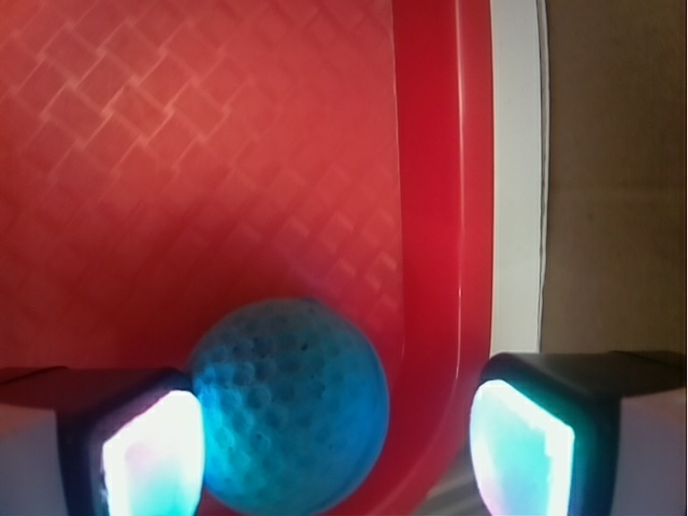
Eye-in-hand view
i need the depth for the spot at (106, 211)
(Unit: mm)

70

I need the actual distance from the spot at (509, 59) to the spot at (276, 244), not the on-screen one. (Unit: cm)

9.0

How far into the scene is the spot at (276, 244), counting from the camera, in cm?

8.4

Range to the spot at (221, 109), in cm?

7.5

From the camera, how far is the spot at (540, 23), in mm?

103

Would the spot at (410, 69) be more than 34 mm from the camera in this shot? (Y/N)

Y

